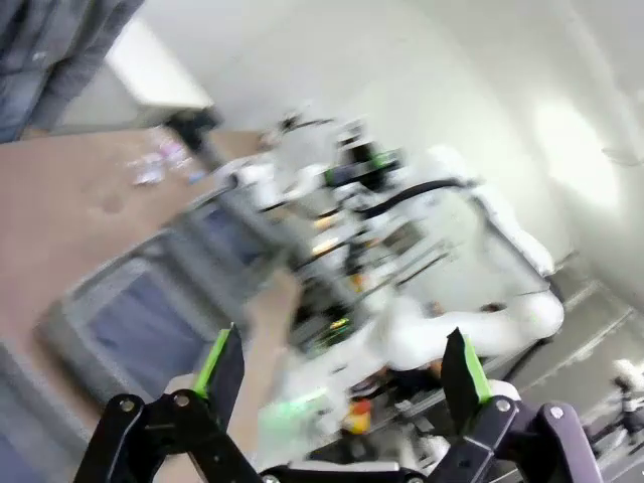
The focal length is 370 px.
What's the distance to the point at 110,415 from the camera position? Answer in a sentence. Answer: Measured from the camera, the point at 110,415 is 8.1 cm away.
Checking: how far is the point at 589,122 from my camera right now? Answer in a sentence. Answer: The distance from the camera to the point at 589,122 comes out to 192.6 cm.
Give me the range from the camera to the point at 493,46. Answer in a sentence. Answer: Measured from the camera, the point at 493,46 is 230.3 cm away.
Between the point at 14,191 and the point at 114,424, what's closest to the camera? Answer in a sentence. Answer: Between the point at 14,191 and the point at 114,424, the one closer to the camera is the point at 114,424.
